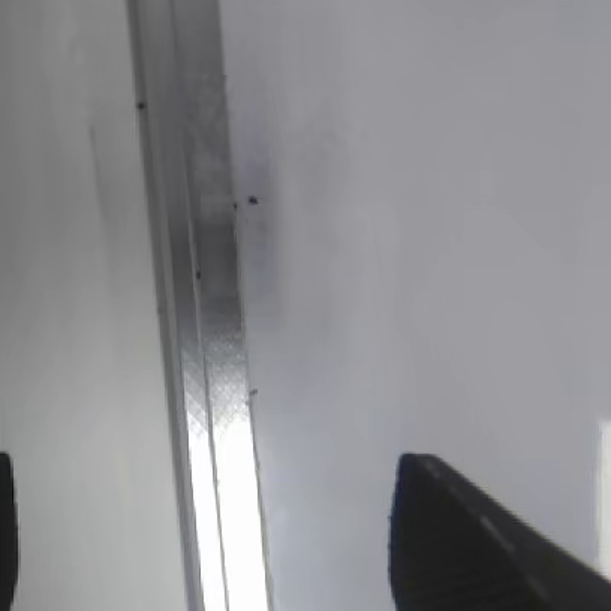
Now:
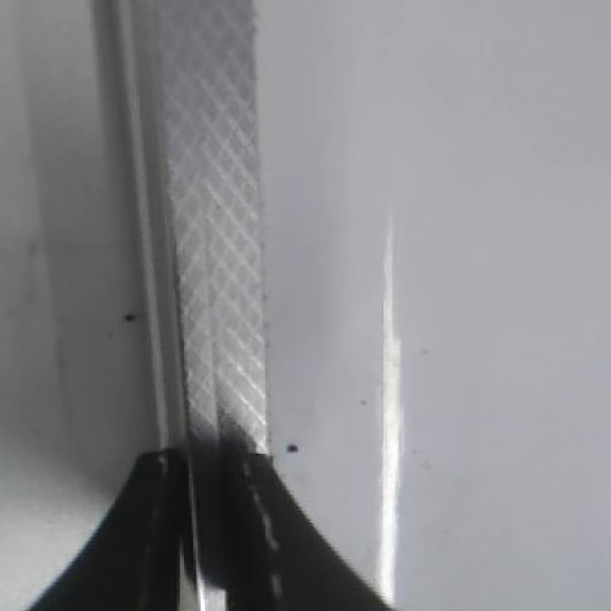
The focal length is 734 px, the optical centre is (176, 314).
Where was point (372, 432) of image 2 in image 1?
[317, 196]
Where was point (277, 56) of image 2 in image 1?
out of view
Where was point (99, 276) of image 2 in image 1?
[111, 61]
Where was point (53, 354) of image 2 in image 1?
[79, 113]
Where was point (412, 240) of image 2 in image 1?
[345, 44]
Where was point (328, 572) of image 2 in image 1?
on the gripper
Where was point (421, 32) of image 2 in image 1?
out of view
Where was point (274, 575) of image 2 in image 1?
on the gripper
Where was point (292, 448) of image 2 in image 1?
[253, 203]
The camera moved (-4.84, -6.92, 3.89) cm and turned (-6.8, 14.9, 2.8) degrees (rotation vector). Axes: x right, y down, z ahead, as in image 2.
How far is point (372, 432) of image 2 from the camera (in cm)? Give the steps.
Match in image 1: (317, 196)
Lens distortion: small
Without the rotation = (317, 196) rotated by (6.8, -14.9, -2.8) degrees = (117, 104)
Disparity in y = 104 − 432 = -328 px
Pixels from centre = 104 − 314 = -210 px
Depth = (focal length × move down − pixels from centre × move ahead) ÷ disparity = (734 × (-6.92) − (-210) × 3.89) ÷ (-328) = (-5079.28 − (-816.9)) ÷ (-328) = -4262.38 ÷ (-328) = 13.0 cm
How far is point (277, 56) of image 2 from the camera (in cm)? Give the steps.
Match in image 1: out of view, so can't triangulate
Depth by eye ≈ 10.9 cm
